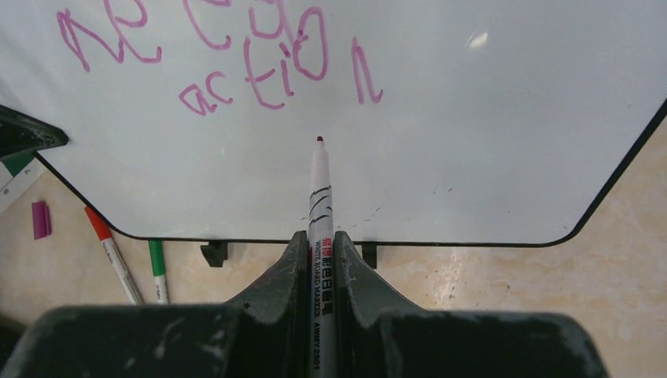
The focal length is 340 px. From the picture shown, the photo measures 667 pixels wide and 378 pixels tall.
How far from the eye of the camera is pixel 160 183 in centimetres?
27.1

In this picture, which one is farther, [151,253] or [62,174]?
[151,253]

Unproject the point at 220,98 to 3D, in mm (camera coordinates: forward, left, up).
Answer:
(203, 68, 55)

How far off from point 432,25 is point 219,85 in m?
0.12

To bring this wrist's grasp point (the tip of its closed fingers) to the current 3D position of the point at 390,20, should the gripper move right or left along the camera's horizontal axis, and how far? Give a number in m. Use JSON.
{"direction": "right", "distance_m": 0.030}

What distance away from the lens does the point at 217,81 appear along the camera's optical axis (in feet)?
0.63

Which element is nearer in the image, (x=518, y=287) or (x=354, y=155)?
(x=354, y=155)

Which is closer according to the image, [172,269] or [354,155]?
[354,155]

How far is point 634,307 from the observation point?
0.972 ft

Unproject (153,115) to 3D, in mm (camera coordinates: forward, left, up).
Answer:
(217, 116, 49)

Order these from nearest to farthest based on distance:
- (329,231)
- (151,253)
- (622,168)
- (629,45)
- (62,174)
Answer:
(329,231) → (629,45) → (622,168) → (62,174) → (151,253)

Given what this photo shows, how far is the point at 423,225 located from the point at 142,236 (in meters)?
0.27

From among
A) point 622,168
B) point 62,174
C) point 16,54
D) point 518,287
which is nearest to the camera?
point 16,54

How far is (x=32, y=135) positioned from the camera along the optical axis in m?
0.23

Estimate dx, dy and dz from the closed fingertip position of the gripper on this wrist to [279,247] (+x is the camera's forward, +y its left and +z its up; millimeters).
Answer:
(191, 50, -36)

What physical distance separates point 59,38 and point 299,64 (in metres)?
0.13

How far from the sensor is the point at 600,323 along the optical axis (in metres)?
0.30

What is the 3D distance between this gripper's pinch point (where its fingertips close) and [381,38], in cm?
10.0

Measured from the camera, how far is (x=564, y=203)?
0.801ft

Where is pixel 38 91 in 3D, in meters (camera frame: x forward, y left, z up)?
(0.212, 0.186, 0.063)

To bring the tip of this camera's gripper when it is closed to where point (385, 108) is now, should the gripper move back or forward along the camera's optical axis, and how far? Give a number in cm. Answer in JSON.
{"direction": "forward", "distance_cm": 4.8}

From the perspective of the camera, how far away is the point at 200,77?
0.19 metres

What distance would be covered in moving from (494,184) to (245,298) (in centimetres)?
21.1

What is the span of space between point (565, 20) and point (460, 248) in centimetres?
21.1

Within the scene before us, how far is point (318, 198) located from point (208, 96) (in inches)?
4.29

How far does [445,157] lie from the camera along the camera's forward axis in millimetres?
222

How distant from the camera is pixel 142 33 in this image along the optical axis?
17.5cm
